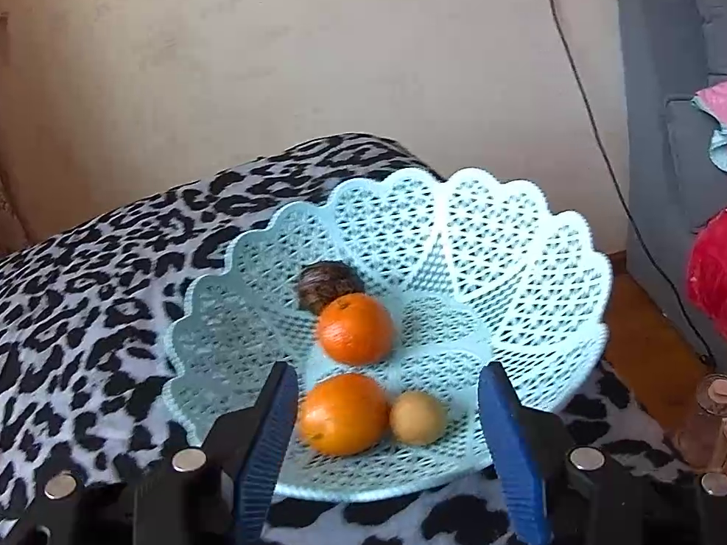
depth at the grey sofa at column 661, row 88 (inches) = 35.6
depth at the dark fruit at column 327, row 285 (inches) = 9.8
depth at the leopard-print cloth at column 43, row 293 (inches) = 15.7
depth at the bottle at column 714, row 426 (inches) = 25.7
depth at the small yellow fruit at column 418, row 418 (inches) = 7.2
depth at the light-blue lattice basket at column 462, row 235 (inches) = 11.1
